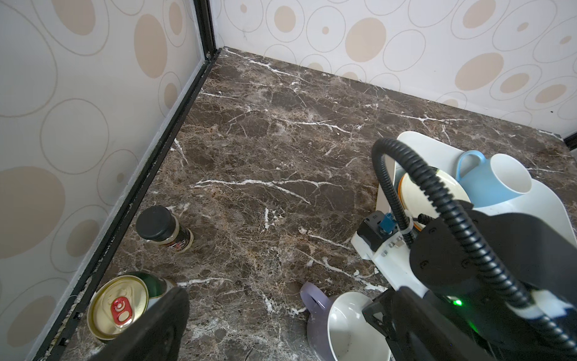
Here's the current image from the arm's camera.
measured distance the small dark jar located at x=158, y=228 to the green drink can located at x=118, y=307 (cm):
8
the small dark jar located at x=158, y=228 depth from viewpoint (cm):
26
spatial distance the point at x=305, y=56 to the point at x=280, y=226 (cm):
49
camera range to the green drink can located at x=118, y=307 (cm):
21
line length the point at x=529, y=278 to the point at x=421, y=319 (cm):
7
the point at x=280, y=226-the point at x=529, y=278 closer to camera:
point at x=529, y=278
point-to-point distance the point at x=250, y=228–the point at x=362, y=182 (cm):
26
the point at x=362, y=182 depth (from camera) (cm):
47
